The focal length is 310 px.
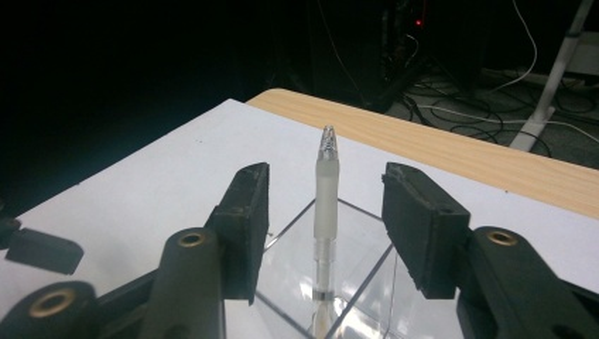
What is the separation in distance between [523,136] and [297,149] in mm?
1279

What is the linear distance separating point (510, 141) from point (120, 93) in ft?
4.582

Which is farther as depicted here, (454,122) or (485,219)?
(454,122)

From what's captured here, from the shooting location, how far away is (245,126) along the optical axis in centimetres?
42.4

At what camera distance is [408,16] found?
5.310 ft

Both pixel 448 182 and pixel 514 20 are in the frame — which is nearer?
pixel 448 182

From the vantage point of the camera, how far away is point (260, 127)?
41.7 centimetres

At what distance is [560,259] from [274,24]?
1.262 m

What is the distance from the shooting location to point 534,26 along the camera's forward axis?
1.439 meters

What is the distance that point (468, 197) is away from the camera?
273 millimetres

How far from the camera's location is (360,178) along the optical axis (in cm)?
31.3

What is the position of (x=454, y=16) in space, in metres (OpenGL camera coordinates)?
(0.734, 0.723, -1.442)

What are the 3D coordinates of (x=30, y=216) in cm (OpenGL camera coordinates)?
(-29.2, -5.2, -33.2)

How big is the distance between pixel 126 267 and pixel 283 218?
0.465ft

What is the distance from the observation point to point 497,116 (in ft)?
4.579

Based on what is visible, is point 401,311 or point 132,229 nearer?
point 401,311

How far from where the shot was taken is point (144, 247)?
0.279m
